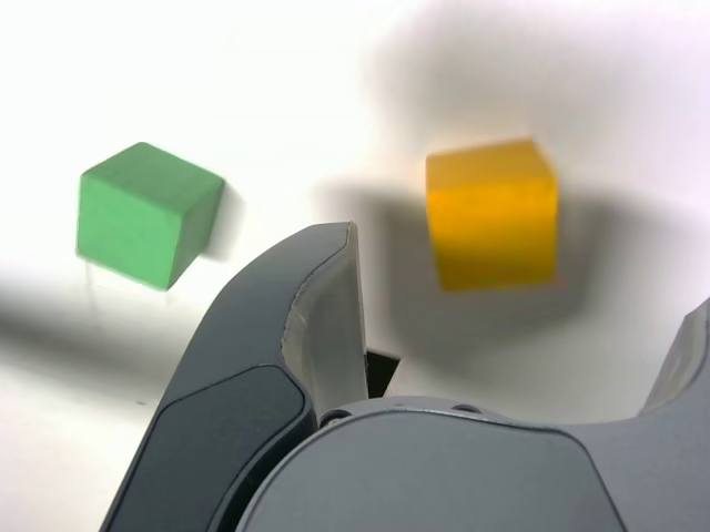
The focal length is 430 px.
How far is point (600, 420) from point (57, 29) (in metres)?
0.325

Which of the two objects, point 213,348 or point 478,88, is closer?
point 213,348

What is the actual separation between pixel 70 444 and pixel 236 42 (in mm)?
339

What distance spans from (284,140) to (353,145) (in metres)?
0.029

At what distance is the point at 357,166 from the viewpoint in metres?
0.180

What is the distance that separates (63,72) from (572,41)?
19.5cm

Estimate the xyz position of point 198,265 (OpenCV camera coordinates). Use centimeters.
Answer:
(-7.8, -0.1, 22.1)

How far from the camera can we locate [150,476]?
0.060 meters

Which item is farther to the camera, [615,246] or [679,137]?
[615,246]

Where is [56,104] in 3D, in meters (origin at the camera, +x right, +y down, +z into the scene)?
(-0.127, -0.070, 0.184)

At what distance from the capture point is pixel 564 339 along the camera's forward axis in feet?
0.696

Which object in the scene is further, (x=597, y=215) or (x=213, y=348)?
(x=597, y=215)

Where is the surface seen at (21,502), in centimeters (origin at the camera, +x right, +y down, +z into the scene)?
(-31.6, 22.6, 41.2)

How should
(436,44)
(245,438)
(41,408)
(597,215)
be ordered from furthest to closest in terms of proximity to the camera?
(41,408) > (597,215) > (436,44) > (245,438)

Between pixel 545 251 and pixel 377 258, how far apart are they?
0.079 metres

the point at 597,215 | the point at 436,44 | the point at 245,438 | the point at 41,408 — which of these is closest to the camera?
the point at 245,438

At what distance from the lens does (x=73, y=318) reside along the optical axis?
0.843 ft

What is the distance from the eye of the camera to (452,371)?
0.235m

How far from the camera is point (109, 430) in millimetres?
319

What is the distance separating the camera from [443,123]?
0.165 meters

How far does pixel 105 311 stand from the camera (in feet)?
0.819

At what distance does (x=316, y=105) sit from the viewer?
16.9cm

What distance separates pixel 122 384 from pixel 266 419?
0.265 m
